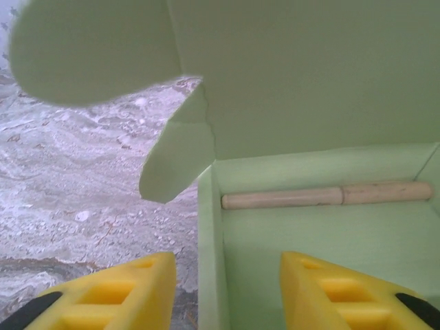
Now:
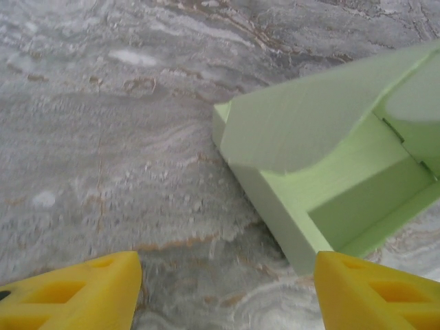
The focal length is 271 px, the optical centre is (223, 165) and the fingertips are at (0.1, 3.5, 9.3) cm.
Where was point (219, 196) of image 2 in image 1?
[198, 249]
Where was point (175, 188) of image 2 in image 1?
[167, 232]
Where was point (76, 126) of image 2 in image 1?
[129, 175]
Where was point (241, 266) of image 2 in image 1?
[185, 324]
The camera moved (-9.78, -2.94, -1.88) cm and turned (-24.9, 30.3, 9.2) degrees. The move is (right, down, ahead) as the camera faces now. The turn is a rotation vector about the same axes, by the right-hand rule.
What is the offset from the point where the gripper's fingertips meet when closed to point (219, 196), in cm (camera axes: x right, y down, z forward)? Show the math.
Match in image 1: (198, 249)
Lens distortion: small
Corrected for the turn = (198, 249) rotated by (24.9, -30.3, -9.2) degrees = (40, 147)
Disparity in x = 40 - 219 = -179 px
Pixels from centre = 40 - 223 = -183 px
Depth = (focal length · move right - pixels from centre · move ahead) / disparity = (271 · (-9.78) - (-183) · (-1.88)) / (-179) = (-2650.38 - 344.04) / (-179) = -2994.42 / (-179) = 16.7 cm
Right of the camera = (x - centre x) · depth / focal length = (219 - 223) · 16.7 / 271 = -0.2 cm
Down from the camera = (y - centre y) · depth / focal length = (196 - 165) · 16.7 / 271 = 1.9 cm
From the fingertips = (right, down, depth) - fingertips = (-0.2, 1.9, 16.7) - (0.1, 3.5, 9.3) = (-0.3, -1.6, 7.4) cm
If I closed now, would that point be between the fingertips? no
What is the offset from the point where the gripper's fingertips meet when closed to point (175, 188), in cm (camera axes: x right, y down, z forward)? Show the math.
Match in image 1: (167, 232)
Lens distortion: small
Corrected for the turn = (167, 232) rotated by (24.9, -30.3, -9.2) degrees = (-12, 136)
Disparity in x = -12 - 175 = -187 px
Pixels from centre = -12 - 223 = -235 px
Depth = (focal length · move right - pixels from centre · move ahead) / disparity = (271 · (-9.78) - (-235) · (-1.88)) / (-187) = (-2650.38 - 441.8) / (-187) = -3092.18 / (-187) = 16.5 cm
Right of the camera = (x - centre x) · depth / focal length = (175 - 223) · 16.5 / 271 = -2.9 cm
Down from the camera = (y - centre y) · depth / focal length = (188 - 165) · 16.5 / 271 = 1.4 cm
From the fingertips = (right, down, depth) - fingertips = (-2.9, 1.4, 16.5) - (0.1, 3.5, 9.3) = (-3.0, -2.1, 7.2) cm
If I closed now, would that point be between the fingertips? no
